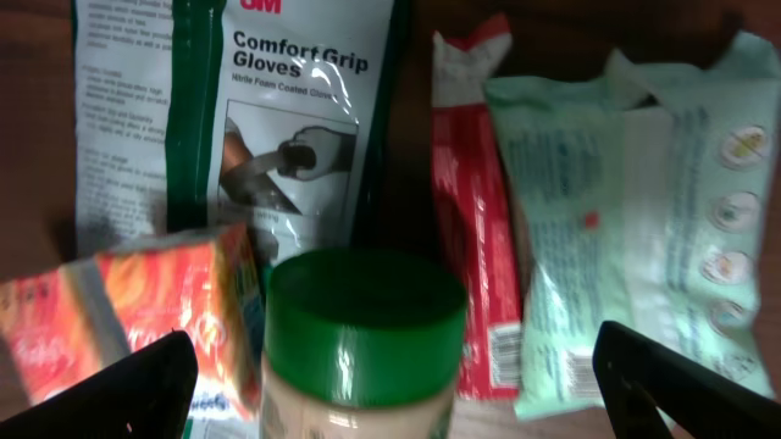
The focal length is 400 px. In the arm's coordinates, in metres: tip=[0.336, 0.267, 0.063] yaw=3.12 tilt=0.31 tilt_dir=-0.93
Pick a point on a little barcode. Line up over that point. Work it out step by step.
Little barcode: at (505, 334)
Where the gripper would land: (392, 345)
Offset right in the image ≈ 0.033 m
Offset up in the image ≈ -0.017 m (measured parallel to the ground, though from here the point appears above the landing spot)
Image right, in the arm's axes = (cos(yaw), sin(yaw)) = (cos(3.12), sin(3.12)) = (-1.000, 0.022)
Image up, in the arm's axes = (-sin(yaw), cos(yaw)) = (-0.022, -1.000)
Move = offset right × image right + offset up × image up = 0.033 × (-1.000, 0.022) + (-0.017) × (-0.022, -1.000) = (-0.033, 0.018) m
Target = tip + move = (0.336, 0.267) + (-0.033, 0.018) = (0.303, 0.285) m
Length of the move = √((-0.033)² + 0.018²) = 0.038 m
Lined up already (within 0.02 m)? 0.038 ≥ 0.02, so no
